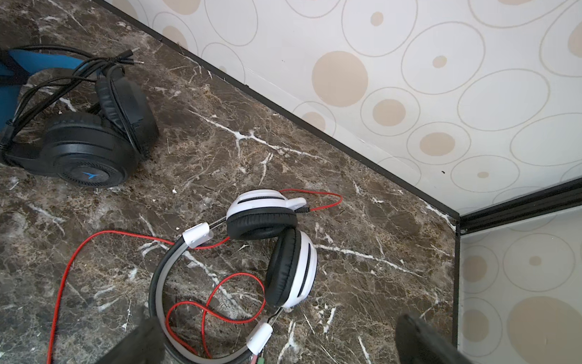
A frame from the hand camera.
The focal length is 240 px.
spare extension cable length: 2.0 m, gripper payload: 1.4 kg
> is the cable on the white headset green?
No, the cable on the white headset is red.
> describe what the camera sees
Two headsets, one white with a cable and one black, lie on a brown marbled surface next to a wall patterned with circles and ovals.
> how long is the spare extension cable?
The spare extension cable is 2.0 m long.
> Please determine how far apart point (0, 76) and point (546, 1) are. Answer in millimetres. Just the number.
662
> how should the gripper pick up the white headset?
Grip the headband gently, avoid snagging the cable.
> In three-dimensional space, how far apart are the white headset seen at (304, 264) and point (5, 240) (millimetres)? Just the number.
370
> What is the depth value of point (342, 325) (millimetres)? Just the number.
375
